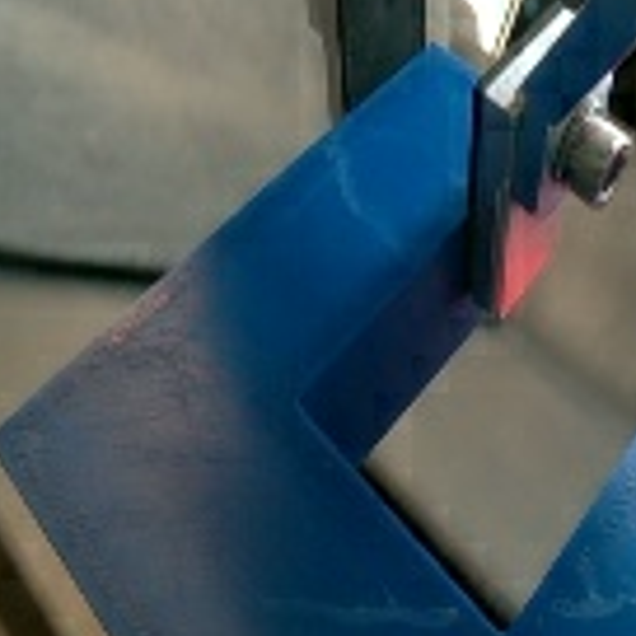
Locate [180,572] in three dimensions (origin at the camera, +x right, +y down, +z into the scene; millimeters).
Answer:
(-18, 25, 96)

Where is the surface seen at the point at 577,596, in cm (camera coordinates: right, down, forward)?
(3.3, 2.7, 8.9)

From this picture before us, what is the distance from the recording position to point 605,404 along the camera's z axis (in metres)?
0.532

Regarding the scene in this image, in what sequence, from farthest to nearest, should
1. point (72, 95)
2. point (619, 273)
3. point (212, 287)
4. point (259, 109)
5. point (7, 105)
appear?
1. point (619, 273)
2. point (259, 109)
3. point (72, 95)
4. point (7, 105)
5. point (212, 287)

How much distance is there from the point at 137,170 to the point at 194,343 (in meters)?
0.225

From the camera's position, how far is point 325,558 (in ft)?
0.312

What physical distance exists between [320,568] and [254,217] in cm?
5.0

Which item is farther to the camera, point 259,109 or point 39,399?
point 259,109

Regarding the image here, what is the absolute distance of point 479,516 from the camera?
0.298 m

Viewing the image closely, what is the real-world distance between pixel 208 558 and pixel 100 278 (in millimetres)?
226

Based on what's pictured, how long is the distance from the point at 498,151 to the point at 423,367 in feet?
0.110

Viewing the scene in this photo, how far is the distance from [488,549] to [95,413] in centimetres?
20.5

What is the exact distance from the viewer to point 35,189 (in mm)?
285

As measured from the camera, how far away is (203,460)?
104 mm

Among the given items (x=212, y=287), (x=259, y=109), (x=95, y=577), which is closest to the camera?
(x=95, y=577)

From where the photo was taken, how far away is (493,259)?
12.5 centimetres

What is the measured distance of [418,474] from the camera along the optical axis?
302 mm

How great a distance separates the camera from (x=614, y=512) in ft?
0.309

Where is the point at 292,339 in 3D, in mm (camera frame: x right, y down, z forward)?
(-4, 3, 113)

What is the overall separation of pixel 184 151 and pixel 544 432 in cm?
23.9

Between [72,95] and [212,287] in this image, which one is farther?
[72,95]

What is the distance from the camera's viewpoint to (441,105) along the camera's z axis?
137 millimetres
